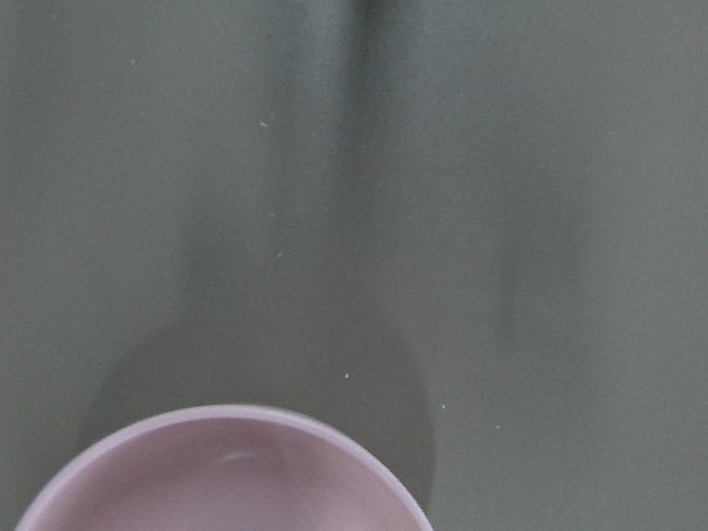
Relative to the camera, the point at (392, 234) sits at a depth of 225 mm.
The point at (115, 154) lies at roughly 223 mm from the camera.
A string stretched from the point at (151, 484) to the point at (317, 326) would measure 79 mm.
The point at (151, 484) appears at a camera distance of 199 mm.
A straight line from the point at (159, 52) to the point at (109, 272) would be 86 mm long.
In this image, the depth of the point at (317, 326) is roughly 225 mm.
The distance from the camera to the point at (159, 52) is 223 mm.
